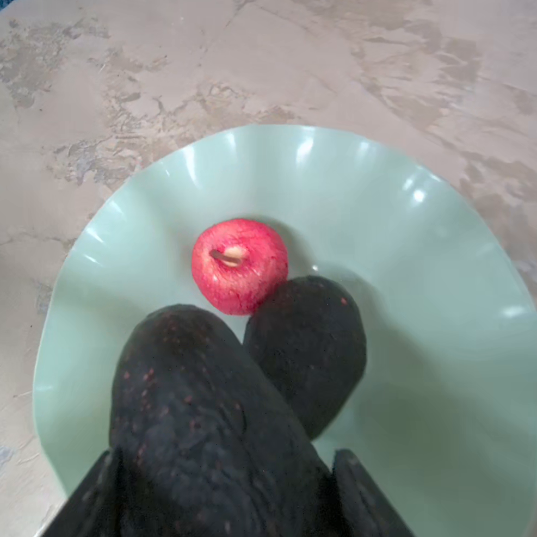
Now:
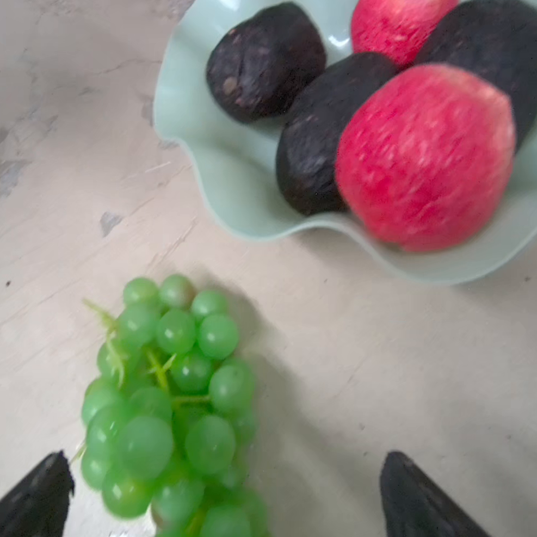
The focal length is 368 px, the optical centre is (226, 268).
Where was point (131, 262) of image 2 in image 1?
[23, 516]
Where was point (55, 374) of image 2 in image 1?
out of view
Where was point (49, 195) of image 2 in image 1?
out of view
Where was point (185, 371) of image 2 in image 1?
out of view
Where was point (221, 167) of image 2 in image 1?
hidden
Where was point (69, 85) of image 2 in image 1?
out of view
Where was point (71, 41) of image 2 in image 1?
out of view
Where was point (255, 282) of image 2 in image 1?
out of view
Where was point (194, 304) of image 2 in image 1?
out of view
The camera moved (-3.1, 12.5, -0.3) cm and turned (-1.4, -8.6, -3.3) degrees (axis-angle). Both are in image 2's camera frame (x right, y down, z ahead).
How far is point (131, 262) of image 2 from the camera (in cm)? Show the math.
Same point in image 1: (23, 516)
Lens distortion: small, but non-square pixels can throw off triangulation
Depth ≈ 23.2 cm
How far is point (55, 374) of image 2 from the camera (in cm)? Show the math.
Same point in image 1: out of view, so can't triangulate
Depth ≈ 21.3 cm
